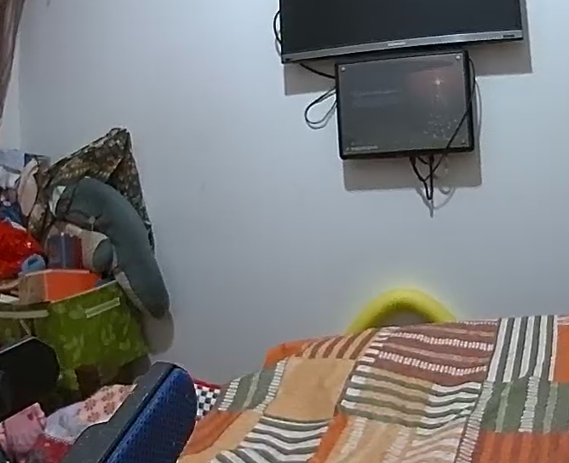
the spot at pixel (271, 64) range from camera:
164 cm
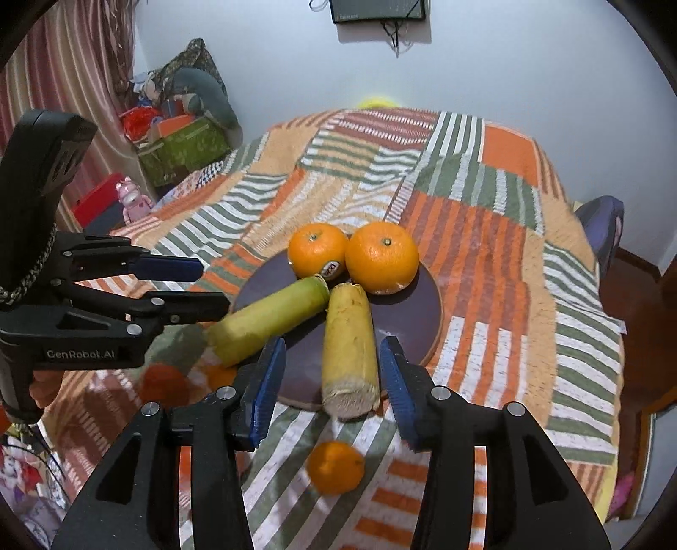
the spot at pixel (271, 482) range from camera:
14 cm
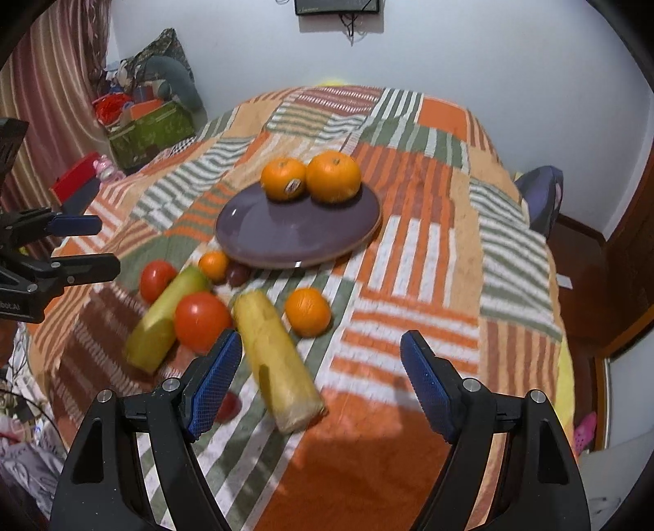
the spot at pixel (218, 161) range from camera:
44 cm
